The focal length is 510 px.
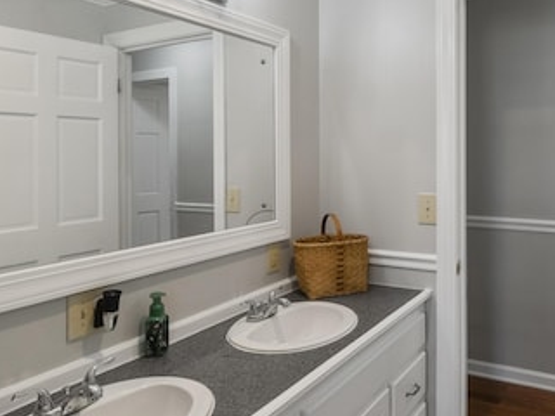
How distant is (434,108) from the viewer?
200cm

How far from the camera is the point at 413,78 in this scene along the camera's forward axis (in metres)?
2.05

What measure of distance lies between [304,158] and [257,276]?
56cm

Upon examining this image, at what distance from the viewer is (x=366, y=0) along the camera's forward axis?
215 cm

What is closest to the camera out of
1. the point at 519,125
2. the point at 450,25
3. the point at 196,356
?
the point at 196,356

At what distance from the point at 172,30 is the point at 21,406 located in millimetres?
1089

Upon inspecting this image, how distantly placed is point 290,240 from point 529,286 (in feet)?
4.85

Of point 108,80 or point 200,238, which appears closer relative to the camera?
point 108,80

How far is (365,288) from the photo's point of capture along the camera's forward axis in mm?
2159

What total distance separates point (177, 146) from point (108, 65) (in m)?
0.34

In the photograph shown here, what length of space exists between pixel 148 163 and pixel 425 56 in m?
1.16

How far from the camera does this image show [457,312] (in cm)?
206

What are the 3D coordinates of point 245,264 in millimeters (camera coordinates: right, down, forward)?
(-106, 203, 2020)

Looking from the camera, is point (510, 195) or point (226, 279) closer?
point (226, 279)

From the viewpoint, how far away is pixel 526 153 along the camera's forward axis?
266 cm

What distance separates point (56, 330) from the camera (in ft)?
4.76

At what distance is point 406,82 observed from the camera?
81.5 inches

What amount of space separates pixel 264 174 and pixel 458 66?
2.96ft

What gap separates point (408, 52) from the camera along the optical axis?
2052 mm

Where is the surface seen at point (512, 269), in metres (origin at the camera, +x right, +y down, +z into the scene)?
(1.34, 0.35, 2.78)

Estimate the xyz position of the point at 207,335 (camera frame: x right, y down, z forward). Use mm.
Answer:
(-208, 399, 1773)

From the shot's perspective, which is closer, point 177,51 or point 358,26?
point 177,51

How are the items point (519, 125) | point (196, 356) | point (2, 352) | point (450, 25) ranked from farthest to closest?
point (519, 125) → point (450, 25) → point (196, 356) → point (2, 352)
